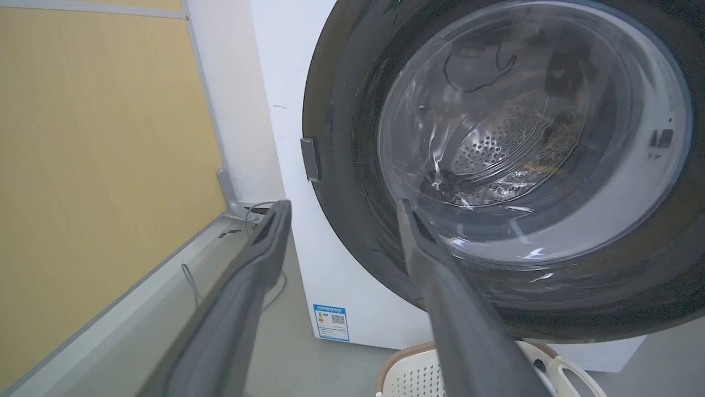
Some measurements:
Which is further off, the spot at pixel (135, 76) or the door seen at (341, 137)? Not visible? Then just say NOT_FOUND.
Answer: The spot at pixel (135, 76).
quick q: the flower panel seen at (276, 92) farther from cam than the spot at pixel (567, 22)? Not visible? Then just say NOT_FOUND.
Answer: NOT_FOUND
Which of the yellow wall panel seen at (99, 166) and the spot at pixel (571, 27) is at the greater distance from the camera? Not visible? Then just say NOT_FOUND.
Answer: The yellow wall panel seen at (99, 166).
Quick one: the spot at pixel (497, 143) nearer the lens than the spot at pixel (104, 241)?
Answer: Yes.
